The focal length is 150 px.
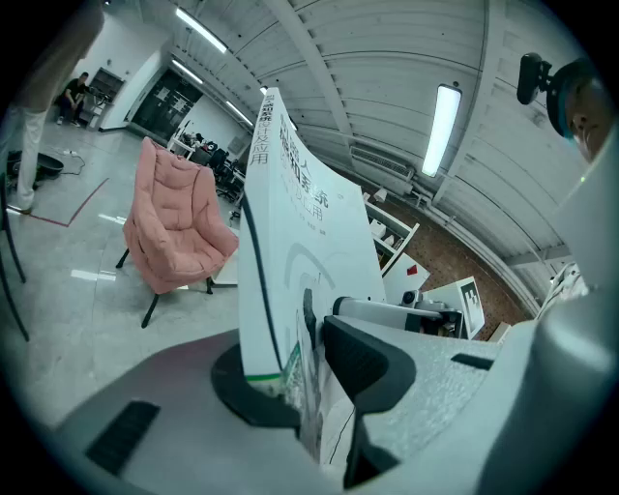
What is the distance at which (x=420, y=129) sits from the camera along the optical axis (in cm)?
134.9

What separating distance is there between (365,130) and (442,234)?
2.488 metres

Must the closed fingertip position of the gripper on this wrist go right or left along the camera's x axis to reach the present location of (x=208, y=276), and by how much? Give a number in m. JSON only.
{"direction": "left", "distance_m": 0.703}

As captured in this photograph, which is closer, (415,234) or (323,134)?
(415,234)

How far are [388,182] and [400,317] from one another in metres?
3.198

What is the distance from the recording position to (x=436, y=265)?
227.5 cm

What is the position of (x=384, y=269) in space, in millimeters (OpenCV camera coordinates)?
(1132, 335, 2118)

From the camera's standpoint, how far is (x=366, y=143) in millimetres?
2422

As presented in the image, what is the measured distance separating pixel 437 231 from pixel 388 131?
208.7 centimetres

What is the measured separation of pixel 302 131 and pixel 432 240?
4.230m

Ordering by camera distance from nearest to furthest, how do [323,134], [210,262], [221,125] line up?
[210,262] → [323,134] → [221,125]

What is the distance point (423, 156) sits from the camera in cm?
172.7

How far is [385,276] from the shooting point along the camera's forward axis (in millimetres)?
2170

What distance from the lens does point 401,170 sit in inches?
83.27

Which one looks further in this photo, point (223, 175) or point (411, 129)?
point (223, 175)

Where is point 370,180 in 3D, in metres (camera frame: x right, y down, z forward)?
(1.341, -1.526, 2.996)

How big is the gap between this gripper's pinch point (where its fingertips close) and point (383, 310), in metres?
0.055

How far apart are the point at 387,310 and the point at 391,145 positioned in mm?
2964

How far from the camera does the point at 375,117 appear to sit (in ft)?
5.585

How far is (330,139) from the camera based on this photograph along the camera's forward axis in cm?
307.9

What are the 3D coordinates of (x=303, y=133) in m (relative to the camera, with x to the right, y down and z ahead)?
(-0.237, -3.297, 3.595)

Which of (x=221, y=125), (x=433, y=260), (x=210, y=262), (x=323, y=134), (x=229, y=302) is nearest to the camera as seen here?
(x=210, y=262)

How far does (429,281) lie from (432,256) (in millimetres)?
485

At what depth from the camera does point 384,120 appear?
1649 mm

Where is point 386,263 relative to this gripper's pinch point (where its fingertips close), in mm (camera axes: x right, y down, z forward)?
(1231, 208, 2147)

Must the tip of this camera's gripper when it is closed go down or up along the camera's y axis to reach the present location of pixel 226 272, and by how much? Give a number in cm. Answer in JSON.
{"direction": "down", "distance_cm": 18.3}
